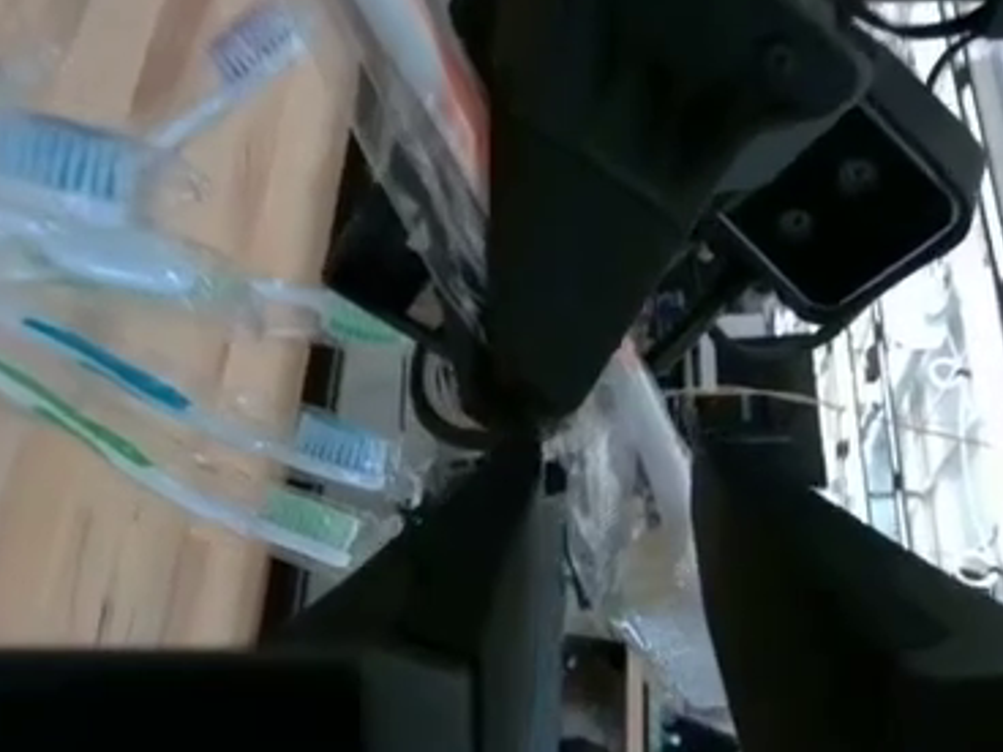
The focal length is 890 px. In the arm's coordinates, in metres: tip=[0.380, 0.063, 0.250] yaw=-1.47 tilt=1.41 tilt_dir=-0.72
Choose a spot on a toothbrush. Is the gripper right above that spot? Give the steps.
Toothbrush: at (301, 524)
Where the gripper would land: left of the image
Error right in the image ≈ 0.129 m
Error up in the image ≈ 0.016 m
Image right, in the arm's axes = (cos(yaw), sin(yaw)) = (cos(-1.47), sin(-1.47)) = (0.101, -0.995)
Image up, in the arm's axes = (-sin(yaw), cos(yaw)) = (0.995, 0.101)
Move = error right × image right + error up × image up = 0.129 × (0.101, -0.995) + 0.016 × (0.995, 0.101) = (0.029, -0.127) m
Goal = tip + move = (0.380, 0.063) + (0.029, -0.127) = (0.409, -0.064) m
Length of the move = √(0.029² + (-0.127)²) = 0.130 m
Lined up (within 0.02 m)? 0.130 ≥ 0.02, so no
